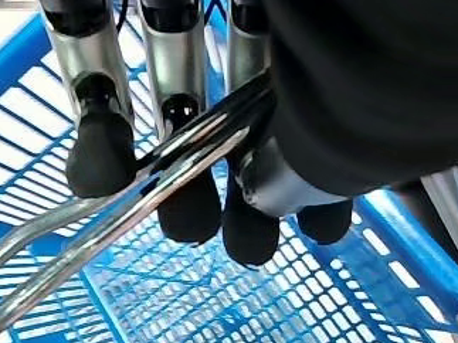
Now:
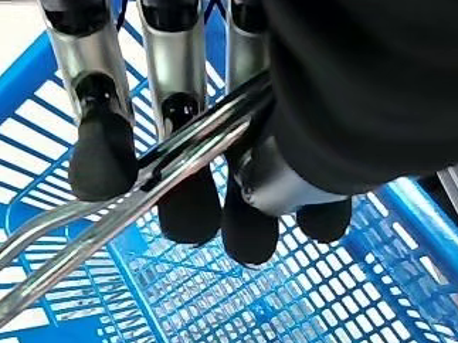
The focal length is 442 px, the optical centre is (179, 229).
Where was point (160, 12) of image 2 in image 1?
on the gripper
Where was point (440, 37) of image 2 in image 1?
on the gripper
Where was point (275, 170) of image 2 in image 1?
on the gripper
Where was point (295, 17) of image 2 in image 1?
on the gripper
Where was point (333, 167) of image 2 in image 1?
on the gripper
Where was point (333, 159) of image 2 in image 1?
on the gripper
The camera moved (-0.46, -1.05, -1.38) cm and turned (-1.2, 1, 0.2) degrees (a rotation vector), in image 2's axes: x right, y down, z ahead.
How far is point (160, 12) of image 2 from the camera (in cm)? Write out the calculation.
In image 1: it moves with the camera, so can't triangulate
Estimated depth ≈ 10.7 cm
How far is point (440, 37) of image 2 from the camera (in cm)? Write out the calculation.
In image 1: it moves with the camera, so can't triangulate
Estimated depth ≈ 5.0 cm
